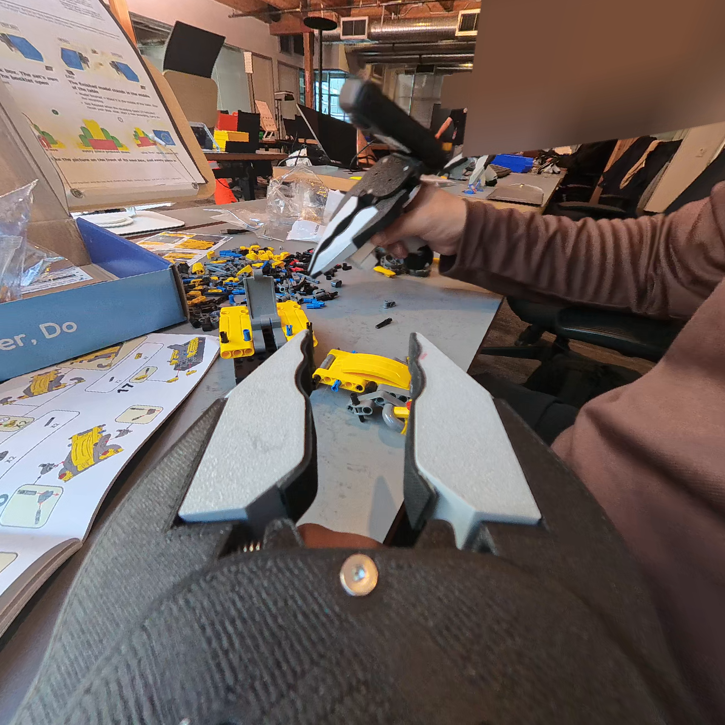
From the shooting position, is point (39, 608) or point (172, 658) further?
point (39, 608)

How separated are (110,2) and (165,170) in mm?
7461

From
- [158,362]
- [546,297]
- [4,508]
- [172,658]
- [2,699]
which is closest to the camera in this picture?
[172,658]

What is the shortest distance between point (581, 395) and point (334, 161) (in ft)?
3.284

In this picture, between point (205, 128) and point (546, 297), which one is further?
point (205, 128)

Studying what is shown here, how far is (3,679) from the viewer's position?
10.6 cm

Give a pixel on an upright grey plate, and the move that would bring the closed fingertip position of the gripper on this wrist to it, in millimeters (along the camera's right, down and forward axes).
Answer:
(261, 320), offset (-81, -19, 93)

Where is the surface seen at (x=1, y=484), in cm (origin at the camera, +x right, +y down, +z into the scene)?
(-17.9, 6.0, 15.1)

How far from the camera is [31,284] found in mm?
313

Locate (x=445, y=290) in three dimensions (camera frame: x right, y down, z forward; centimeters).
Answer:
(11.8, -10.2, 43.4)

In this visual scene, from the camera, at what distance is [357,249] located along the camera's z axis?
1.104 ft

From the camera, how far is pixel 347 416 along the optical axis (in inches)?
8.72

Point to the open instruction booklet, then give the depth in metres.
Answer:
[90,412], 0.196 metres

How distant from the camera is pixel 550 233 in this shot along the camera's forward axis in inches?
13.60

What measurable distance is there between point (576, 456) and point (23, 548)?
320mm

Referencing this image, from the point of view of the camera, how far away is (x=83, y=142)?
440 millimetres

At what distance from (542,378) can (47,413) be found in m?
0.918

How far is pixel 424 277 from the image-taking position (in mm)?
472

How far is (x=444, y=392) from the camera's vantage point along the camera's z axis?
95mm
